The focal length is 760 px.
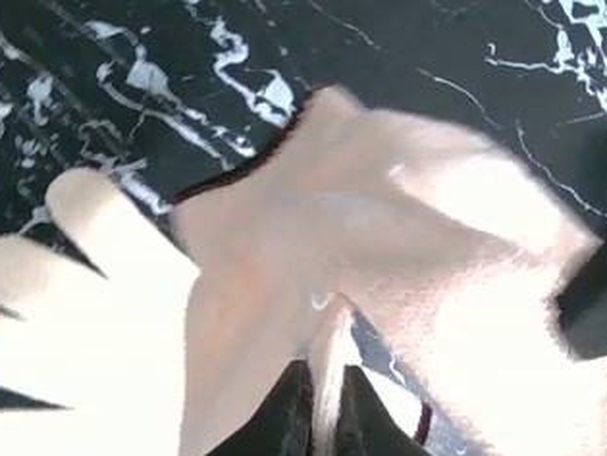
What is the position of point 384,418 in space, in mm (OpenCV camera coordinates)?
(12, 28, 108)

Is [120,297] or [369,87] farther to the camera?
[369,87]

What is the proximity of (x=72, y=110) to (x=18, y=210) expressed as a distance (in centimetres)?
5.2

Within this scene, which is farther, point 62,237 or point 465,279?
point 62,237

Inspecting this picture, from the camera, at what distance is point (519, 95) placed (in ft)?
1.322

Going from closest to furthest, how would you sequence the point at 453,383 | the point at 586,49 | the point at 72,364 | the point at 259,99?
1. the point at 453,383
2. the point at 72,364
3. the point at 259,99
4. the point at 586,49

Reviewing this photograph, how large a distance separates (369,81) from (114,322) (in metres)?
0.171

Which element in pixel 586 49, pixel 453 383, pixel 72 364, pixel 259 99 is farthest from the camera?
pixel 586 49

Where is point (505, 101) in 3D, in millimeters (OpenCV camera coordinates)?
(107, -67, 401)

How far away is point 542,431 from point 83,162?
277 millimetres

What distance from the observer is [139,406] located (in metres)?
0.332

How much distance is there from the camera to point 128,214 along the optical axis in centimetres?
34.4

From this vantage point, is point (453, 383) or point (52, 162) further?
point (52, 162)

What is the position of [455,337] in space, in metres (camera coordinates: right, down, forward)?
(0.025, 0.018, 0.123)

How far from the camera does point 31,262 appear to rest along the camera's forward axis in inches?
13.08

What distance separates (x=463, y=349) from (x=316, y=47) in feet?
0.930

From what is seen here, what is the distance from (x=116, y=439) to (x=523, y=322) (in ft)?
0.820

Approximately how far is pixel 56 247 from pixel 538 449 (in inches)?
10.55

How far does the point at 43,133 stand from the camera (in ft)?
1.140

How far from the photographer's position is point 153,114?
360mm

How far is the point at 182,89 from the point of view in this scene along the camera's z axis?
1.195 feet

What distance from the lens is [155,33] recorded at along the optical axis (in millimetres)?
366

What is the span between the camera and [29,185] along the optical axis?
34.3cm
